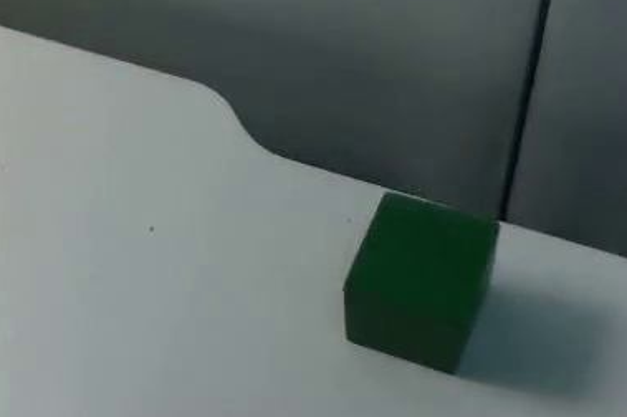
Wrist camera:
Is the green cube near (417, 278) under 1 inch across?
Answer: Nope
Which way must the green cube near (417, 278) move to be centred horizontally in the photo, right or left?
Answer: left
